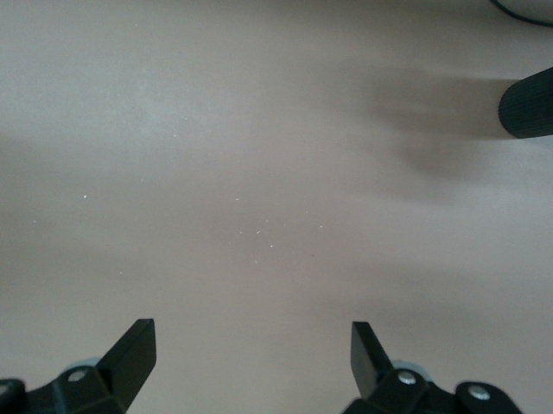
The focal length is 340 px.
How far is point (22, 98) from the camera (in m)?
0.564
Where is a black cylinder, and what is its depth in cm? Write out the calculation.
Location: (527, 103)
Edges: (525, 78), (525, 137)
Span in the image = 137 − 78 = 59 px
Real span ≈ 8.9 cm
Depth = focal length × real span ÷ span in the image = 340 × 8.9 ÷ 59 = 51.3 cm
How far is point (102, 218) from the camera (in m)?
0.584
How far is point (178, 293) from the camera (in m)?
0.596
